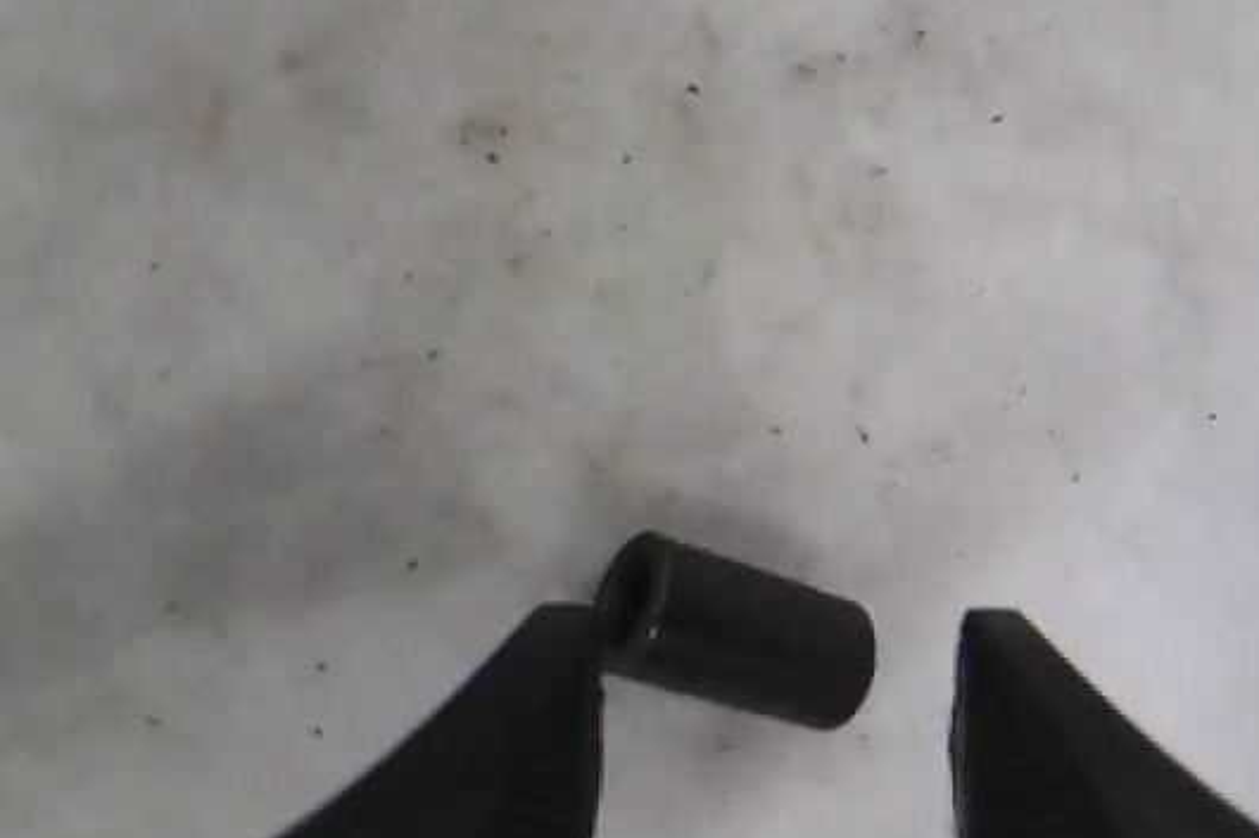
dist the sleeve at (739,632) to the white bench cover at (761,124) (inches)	3
